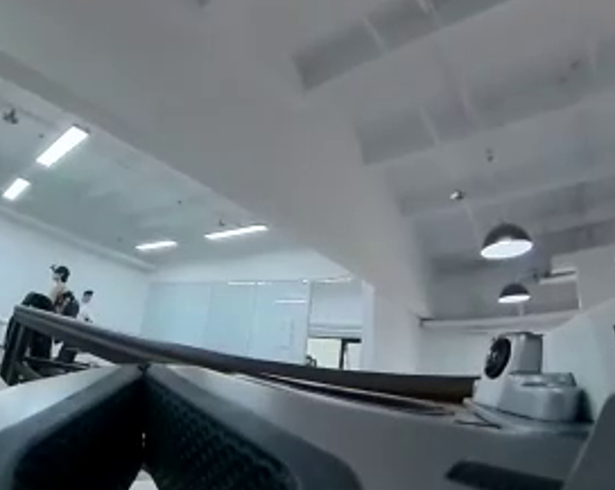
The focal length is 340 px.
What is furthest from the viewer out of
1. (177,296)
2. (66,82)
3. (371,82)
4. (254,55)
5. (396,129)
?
(177,296)

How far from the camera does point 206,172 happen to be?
2.422 m

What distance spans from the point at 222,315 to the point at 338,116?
12.699ft

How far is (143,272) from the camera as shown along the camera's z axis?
631.1 cm

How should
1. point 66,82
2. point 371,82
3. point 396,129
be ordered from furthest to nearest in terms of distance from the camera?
1. point 396,129
2. point 371,82
3. point 66,82

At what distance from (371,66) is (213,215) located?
12.980ft

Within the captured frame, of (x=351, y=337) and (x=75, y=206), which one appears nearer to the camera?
(x=75, y=206)

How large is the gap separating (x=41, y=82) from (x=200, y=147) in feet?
3.993

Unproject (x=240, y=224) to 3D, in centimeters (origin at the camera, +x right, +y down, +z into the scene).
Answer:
(-119.8, -36.9, 634.9)

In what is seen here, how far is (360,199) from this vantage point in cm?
482.4

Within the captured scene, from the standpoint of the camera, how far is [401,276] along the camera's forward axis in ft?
19.698

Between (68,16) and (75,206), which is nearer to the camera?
(68,16)

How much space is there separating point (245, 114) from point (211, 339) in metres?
4.412

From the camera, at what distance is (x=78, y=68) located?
4.946ft

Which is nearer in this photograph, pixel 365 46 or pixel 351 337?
pixel 365 46

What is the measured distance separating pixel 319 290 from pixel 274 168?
3.781 metres

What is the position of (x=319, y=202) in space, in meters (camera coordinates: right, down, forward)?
(0.141, -0.459, 3.873)

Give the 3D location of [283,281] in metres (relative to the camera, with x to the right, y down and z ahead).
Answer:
(-0.409, 0.651, 6.389)

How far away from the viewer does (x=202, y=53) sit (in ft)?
8.087

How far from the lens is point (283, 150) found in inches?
131.86

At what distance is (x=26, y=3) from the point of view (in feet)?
3.910

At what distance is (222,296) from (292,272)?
135.3 cm

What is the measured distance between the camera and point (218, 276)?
249.48 inches
